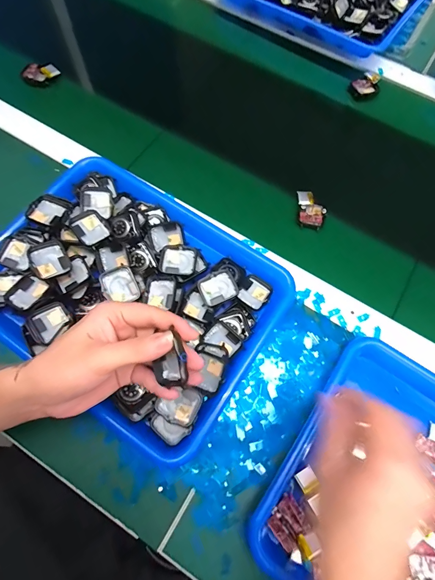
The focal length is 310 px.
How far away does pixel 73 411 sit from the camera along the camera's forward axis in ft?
0.845

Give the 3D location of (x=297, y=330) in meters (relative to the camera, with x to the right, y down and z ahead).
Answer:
(0.096, 0.049, 0.374)

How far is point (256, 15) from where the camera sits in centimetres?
57.4

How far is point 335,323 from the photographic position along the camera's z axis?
0.382 metres

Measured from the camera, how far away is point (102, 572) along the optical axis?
11.57 inches

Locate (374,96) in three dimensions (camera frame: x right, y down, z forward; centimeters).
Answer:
(25.4, -31.3, 50.6)

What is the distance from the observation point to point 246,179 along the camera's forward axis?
20.33 inches

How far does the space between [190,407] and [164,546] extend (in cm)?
13.2

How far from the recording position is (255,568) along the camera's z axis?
0.297 metres

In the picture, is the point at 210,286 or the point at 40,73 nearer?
the point at 210,286

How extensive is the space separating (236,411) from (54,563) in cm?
20.4

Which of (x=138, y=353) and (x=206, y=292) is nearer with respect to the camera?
(x=138, y=353)

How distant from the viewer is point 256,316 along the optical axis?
1.217ft

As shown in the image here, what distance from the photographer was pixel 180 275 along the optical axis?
0.367 metres

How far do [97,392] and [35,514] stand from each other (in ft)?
0.465

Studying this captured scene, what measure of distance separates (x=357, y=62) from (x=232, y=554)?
2.360ft

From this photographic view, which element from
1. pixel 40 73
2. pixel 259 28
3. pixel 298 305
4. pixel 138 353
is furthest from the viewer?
pixel 259 28

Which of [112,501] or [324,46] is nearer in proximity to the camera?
[112,501]

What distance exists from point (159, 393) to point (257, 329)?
143 mm

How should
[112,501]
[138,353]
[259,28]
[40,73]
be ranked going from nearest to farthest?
[138,353] → [112,501] → [40,73] → [259,28]

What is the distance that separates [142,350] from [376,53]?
0.595 meters

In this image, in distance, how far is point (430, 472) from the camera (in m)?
0.308

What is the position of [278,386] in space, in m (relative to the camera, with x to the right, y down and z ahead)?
(0.070, 0.110, 0.356)
